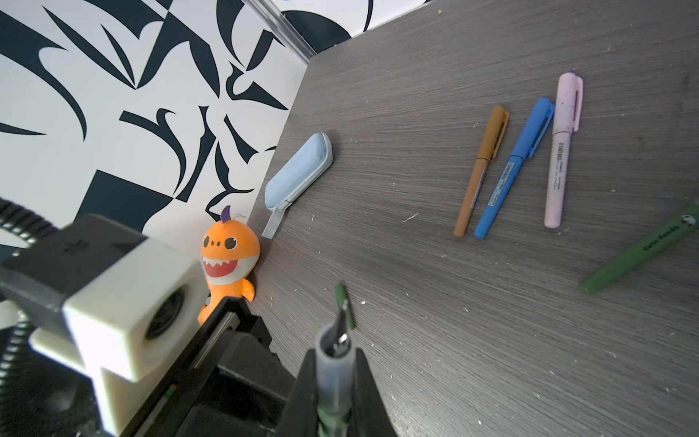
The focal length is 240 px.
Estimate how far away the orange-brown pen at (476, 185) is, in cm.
23.8
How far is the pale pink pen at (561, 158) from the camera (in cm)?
21.1
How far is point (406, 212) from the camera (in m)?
0.316
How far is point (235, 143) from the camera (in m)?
0.629
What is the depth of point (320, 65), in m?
0.623
